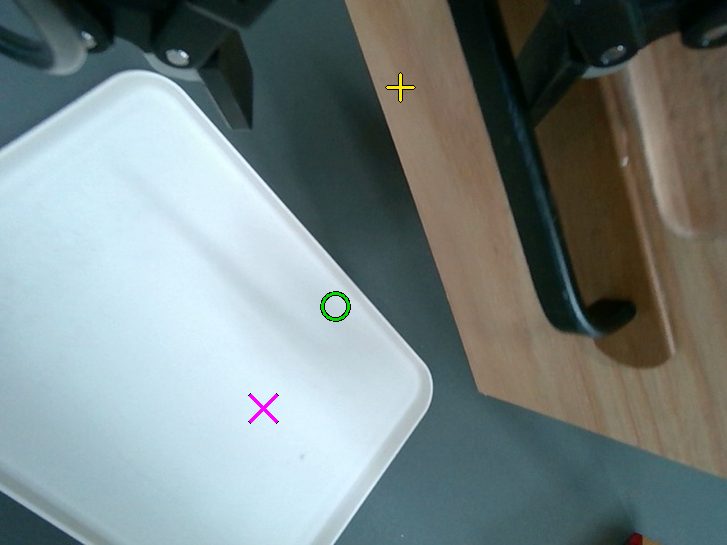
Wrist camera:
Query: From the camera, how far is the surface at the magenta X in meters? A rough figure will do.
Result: 0.35m.
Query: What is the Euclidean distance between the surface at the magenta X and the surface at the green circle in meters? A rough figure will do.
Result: 0.10m.
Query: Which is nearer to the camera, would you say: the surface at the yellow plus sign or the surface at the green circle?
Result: The surface at the yellow plus sign.
